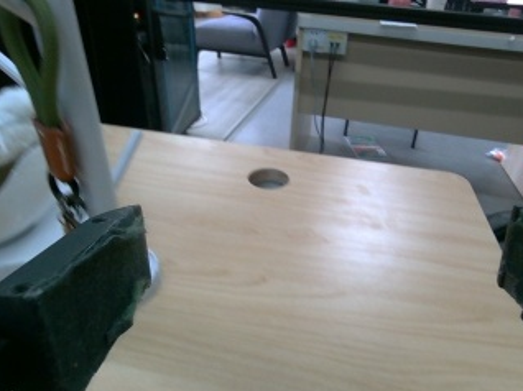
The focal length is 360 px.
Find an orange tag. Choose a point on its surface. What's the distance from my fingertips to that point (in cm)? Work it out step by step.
Where the fingertips would meet: at (321, 217), depth ≈ 11.2 cm
Orange tag: at (53, 135), depth ≈ 19.0 cm
Ahead = object depth − fingertip depth = 19.0 − 11.2 = 7.8 cm
Right of the fingertips ≈ -13.7 cm
Down from the fingertips ≈ -3.9 cm
Straight-line distance = √(ahead² + right² + down²) = √(7.8² + (-13.7)² + (-3.9)²) = 16.2 cm
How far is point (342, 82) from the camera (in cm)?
149.2
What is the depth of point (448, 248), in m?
0.346
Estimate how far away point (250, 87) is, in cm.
305.2
